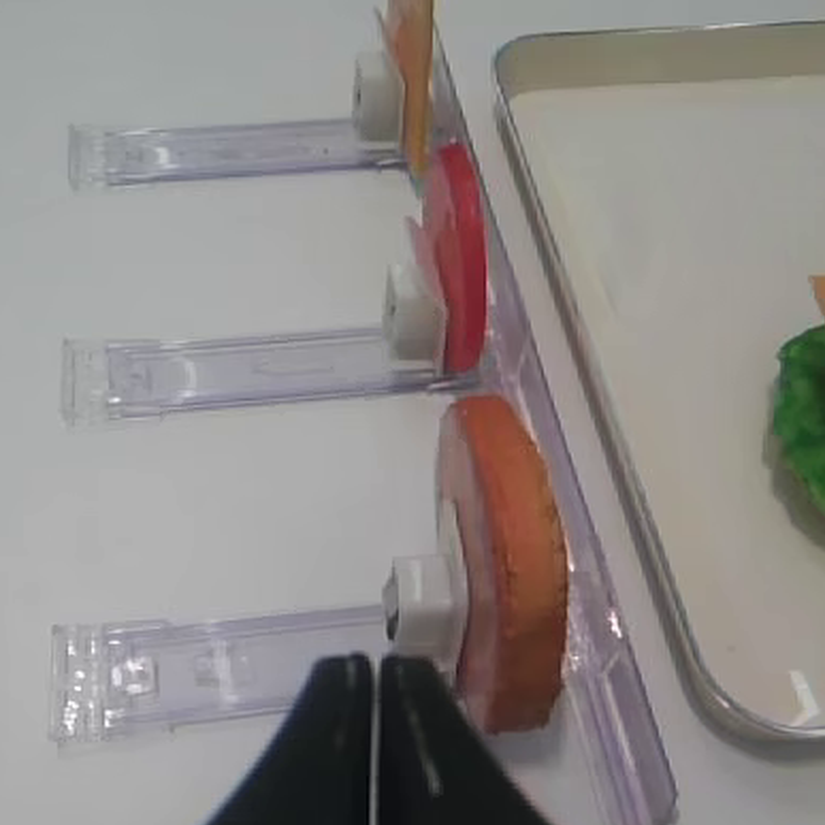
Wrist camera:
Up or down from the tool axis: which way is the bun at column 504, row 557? down
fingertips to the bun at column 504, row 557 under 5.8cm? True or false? false
